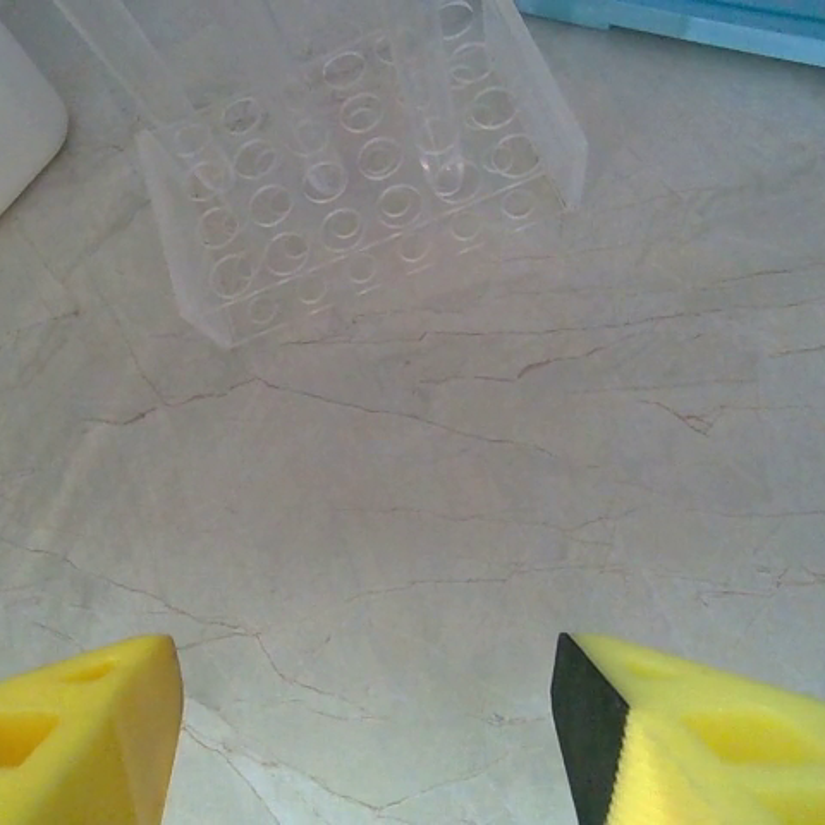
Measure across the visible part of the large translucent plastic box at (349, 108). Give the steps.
Physical size ≈ 13.6 cm
Edges: (144, 172), (538, 51)
Apparent size = √((538 − 144)² + (172 − 51)²) = 412 px
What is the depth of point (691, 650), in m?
0.188
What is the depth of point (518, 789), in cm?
18.9
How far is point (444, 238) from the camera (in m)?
0.235
